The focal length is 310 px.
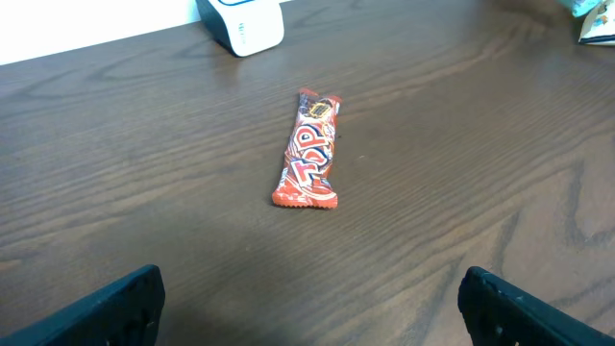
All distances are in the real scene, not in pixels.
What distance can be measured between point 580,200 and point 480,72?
0.22m

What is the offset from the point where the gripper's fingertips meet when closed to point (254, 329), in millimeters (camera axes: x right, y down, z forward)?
(-36, 69, 111)

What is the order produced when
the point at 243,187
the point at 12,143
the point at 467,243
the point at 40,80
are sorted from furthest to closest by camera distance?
the point at 40,80 > the point at 12,143 > the point at 243,187 > the point at 467,243

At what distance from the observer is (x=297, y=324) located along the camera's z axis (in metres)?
0.21

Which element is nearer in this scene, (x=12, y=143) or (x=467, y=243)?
(x=467, y=243)

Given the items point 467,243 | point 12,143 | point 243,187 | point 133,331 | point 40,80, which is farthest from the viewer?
point 40,80

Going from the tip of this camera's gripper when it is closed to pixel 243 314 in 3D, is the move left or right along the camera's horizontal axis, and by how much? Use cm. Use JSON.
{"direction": "left", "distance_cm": 4.4}

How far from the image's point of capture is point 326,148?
11.66 inches

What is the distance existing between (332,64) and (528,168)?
269 mm

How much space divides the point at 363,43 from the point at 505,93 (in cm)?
21.4

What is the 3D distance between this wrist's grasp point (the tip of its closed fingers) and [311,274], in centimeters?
14.4

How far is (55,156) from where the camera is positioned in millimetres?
307

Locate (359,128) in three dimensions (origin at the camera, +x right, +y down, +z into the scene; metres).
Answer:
(0.055, -0.050, 0.346)

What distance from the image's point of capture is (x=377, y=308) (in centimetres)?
21.8

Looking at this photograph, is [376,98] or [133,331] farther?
[376,98]

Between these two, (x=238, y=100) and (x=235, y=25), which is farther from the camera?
(x=235, y=25)

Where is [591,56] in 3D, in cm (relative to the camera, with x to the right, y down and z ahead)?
(43.4, -18.2, 47.7)

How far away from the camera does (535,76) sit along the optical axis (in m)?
0.43

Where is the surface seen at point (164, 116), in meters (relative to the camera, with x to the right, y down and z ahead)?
(-0.164, -0.065, 0.352)

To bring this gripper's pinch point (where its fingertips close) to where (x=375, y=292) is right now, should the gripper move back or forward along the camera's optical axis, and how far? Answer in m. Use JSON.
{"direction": "forward", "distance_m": 0.130}

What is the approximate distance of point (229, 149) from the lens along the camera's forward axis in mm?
319

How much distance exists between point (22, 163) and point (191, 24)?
1.093ft

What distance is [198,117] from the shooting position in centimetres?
35.2

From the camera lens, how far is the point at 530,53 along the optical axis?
1.573 ft

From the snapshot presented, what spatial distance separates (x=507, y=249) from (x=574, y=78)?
1.109ft

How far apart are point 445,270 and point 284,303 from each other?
0.406ft

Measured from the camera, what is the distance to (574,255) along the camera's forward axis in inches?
9.83
